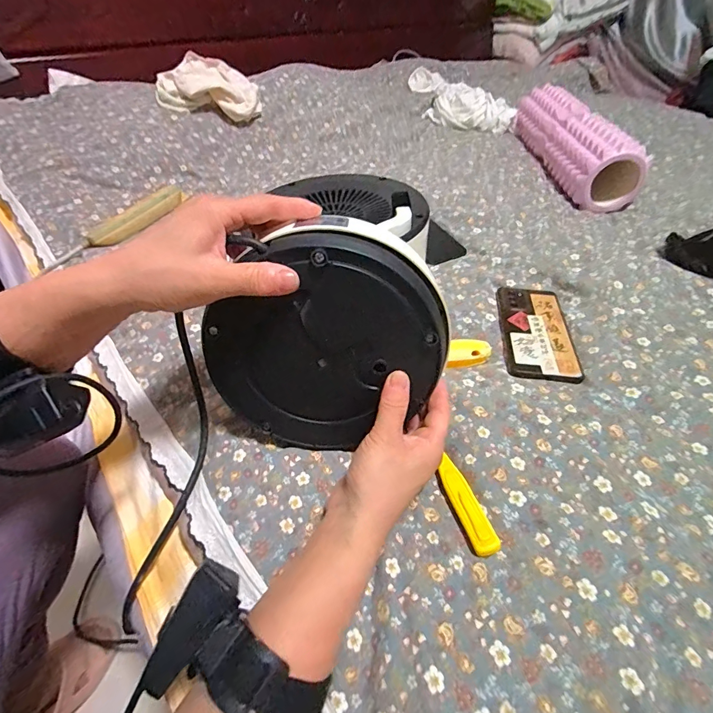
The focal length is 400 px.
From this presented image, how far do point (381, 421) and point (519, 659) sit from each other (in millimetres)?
174

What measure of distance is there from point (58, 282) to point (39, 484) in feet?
0.827

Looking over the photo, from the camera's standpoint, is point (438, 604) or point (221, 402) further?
point (221, 402)

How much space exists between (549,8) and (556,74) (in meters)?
0.489

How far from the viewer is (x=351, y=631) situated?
27.9cm

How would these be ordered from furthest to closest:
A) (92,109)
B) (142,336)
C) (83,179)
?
(92,109) > (83,179) > (142,336)

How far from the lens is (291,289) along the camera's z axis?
0.277 m

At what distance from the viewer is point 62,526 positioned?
40.9 centimetres

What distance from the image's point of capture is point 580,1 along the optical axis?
5.424 ft

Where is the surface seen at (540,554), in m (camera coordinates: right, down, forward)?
(0.132, 0.143, 0.288)

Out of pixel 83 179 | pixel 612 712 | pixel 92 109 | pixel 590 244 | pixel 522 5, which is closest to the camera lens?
pixel 612 712

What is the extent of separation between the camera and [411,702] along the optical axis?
244 millimetres

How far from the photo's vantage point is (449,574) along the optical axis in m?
0.288

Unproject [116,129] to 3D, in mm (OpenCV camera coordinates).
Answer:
(-474, -450, 791)

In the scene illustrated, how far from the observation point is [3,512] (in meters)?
0.374

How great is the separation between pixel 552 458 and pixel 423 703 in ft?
0.663

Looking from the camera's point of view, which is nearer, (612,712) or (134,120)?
(612,712)

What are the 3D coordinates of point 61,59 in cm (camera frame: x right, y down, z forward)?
(-71.3, -71.7, 96.6)

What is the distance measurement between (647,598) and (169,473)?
1.284 ft

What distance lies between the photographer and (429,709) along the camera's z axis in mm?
239

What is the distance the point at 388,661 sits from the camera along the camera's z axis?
0.859ft

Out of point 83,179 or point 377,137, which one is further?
point 377,137

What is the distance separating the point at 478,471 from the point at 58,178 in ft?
2.885
